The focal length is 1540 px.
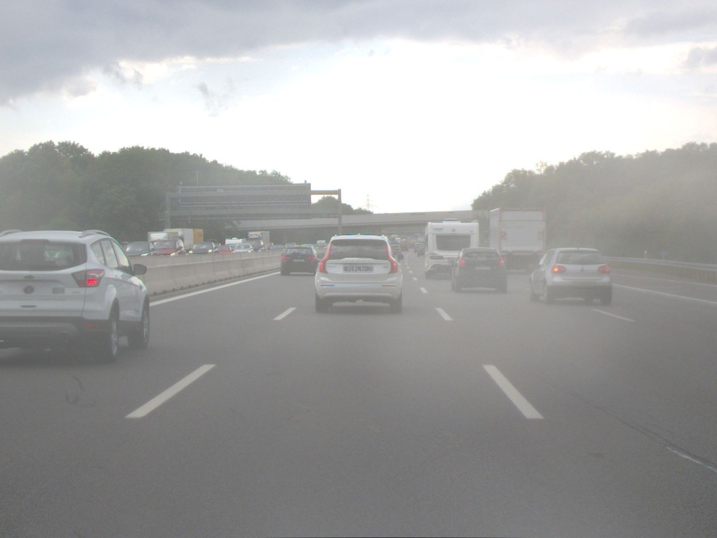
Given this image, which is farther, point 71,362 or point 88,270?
point 71,362

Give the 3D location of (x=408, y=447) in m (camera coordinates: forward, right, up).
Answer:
(11.57, 0.38, -1.34)

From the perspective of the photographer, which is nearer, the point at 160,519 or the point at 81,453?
the point at 160,519

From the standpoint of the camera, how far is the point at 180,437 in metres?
12.3

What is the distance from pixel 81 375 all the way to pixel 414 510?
9.37 meters

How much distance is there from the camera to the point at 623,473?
34.2 feet

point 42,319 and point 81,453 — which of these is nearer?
point 81,453

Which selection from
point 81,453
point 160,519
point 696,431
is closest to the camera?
point 160,519

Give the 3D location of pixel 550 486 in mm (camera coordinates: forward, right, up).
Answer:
(9846, 1235, -1384)

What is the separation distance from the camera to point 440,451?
11.5 m

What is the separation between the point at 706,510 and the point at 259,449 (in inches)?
150

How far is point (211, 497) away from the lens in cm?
920

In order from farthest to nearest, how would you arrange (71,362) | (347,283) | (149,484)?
(347,283), (71,362), (149,484)

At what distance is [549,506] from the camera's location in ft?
29.5

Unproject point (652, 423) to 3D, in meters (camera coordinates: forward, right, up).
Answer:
(13.23, 2.54, -1.33)

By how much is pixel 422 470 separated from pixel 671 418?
156 inches

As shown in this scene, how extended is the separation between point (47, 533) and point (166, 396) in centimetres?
723

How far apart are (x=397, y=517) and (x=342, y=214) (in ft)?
77.5

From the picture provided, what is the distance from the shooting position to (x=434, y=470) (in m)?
10.4

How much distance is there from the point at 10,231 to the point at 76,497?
327 inches

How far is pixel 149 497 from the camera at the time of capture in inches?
364

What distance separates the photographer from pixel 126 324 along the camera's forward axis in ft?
64.0

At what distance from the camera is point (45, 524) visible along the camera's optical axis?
27.5ft
